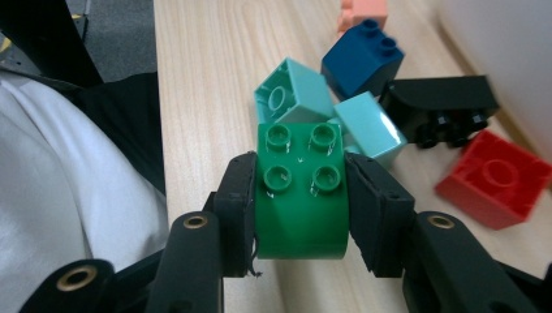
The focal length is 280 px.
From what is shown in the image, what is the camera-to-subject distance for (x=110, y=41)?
1127mm

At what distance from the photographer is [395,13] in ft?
0.661

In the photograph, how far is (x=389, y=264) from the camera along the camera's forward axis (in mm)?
76

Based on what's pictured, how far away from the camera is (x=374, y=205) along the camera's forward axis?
2.96 inches

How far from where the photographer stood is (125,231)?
17.0 cm

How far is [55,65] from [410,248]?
0.425 m

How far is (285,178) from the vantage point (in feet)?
0.312

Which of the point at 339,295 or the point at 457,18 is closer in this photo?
the point at 339,295

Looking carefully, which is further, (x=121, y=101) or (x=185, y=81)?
(x=121, y=101)

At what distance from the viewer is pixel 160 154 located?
0.240 m

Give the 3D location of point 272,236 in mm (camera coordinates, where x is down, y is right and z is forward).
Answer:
(26, -1, 92)

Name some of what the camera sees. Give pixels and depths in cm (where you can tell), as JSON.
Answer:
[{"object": "dark green plastic four-stud brick", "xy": [300, 189], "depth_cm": 9.5}, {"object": "red brick", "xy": [495, 181], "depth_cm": 12.6}, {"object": "black brick", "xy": [447, 104], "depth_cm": 12.8}, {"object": "navy blue brick", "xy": [359, 60], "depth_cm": 15.3}, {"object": "salmon pink brick", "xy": [362, 12]}]

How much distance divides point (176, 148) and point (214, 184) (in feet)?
0.111

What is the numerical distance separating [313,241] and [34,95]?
0.850 ft

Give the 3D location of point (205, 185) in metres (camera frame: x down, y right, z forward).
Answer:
(0.016, -0.038, 0.151)

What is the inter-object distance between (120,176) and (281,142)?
0.141 meters

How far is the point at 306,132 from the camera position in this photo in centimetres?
10.8

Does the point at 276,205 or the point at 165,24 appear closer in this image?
the point at 276,205
